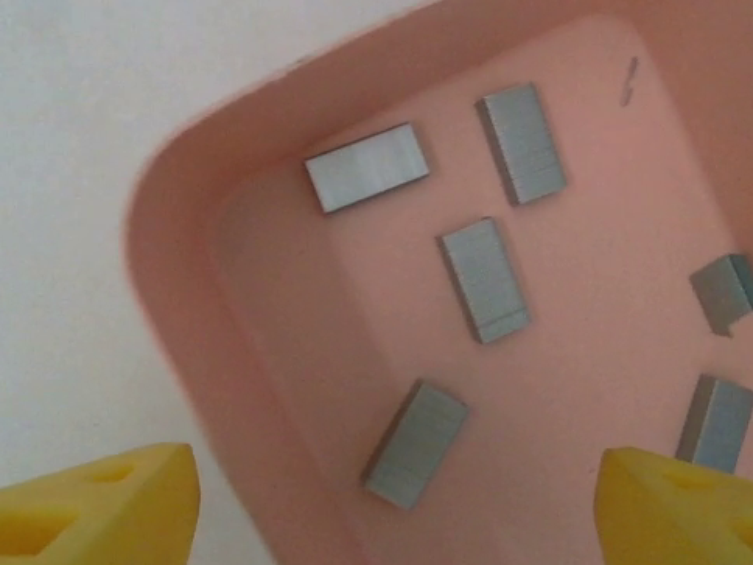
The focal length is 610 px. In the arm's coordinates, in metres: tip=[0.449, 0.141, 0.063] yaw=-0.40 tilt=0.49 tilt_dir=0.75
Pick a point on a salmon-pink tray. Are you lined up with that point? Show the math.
Salmon-pink tray: at (162, 290)
Spot straight below the gripper: (352, 398)
Offset right in the image: about -0.037 m
Offset up in the image: about 0.028 m
Image right, in the arm's axes = (cos(yaw), sin(yaw)) = (cos(-0.40), sin(-0.40)) = (0.921, -0.389)
Image up, in the arm's axes = (-sin(yaw), cos(yaw)) = (0.389, 0.921)
Move = offset right * image right + offset up * image up = -0.037 * (0.921, -0.389) + 0.028 * (0.389, 0.921) = (-0.023, 0.040) m
Target = tip + move = (0.449, 0.141) + (-0.023, 0.040) = (0.426, 0.181) m
Length of the move = sqrt((-0.023)^2 + 0.040^2) = 0.046 m
Lined up (within 0.02 m)? 0.046 >= 0.02, so no
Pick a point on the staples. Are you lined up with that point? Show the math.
Staples: at (484, 280)
Spot straight below the gripper: (352, 398)
Offset right in the image: about 0.029 m
Offset up in the image: about 0.027 m
Image right, in the arm's axes = (cos(yaw), sin(yaw)) = (cos(-0.40), sin(-0.40)) = (0.921, -0.389)
Image up, in the arm's axes = (-sin(yaw), cos(yaw)) = (0.389, 0.921)
Move = offset right * image right + offset up * image up = 0.029 * (0.921, -0.389) + 0.027 * (0.389, 0.921) = (0.037, 0.014) m
Target = tip + move = (0.449, 0.141) + (0.037, 0.014) = (0.486, 0.155) m
Length of the move = sqrt(0.037^2 + 0.014^2) = 0.040 m
Lined up (within 0.02 m)? 0.040 >= 0.02, so no
